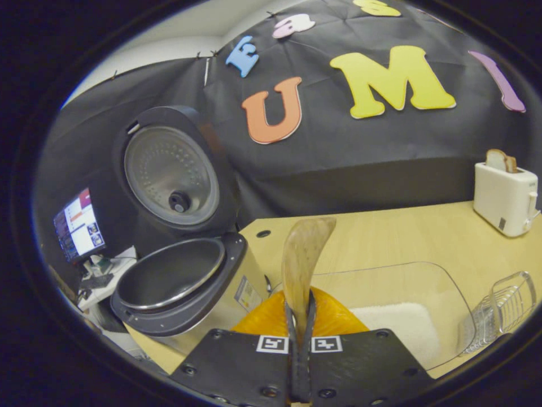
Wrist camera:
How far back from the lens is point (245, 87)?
79.5 cm.
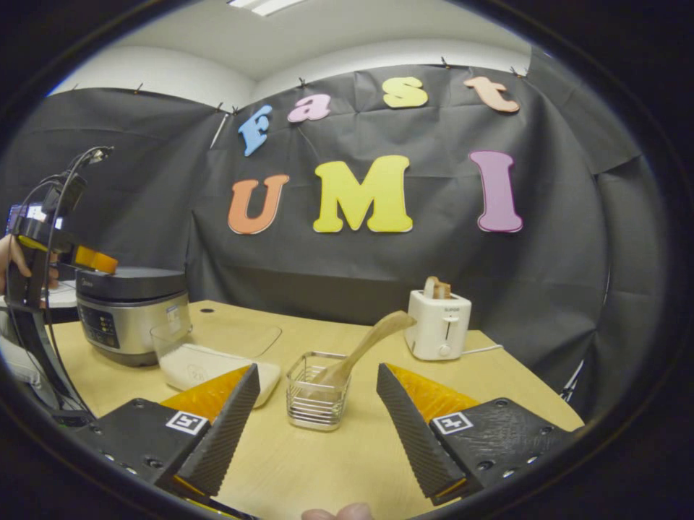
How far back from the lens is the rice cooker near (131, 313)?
27.6 cm.
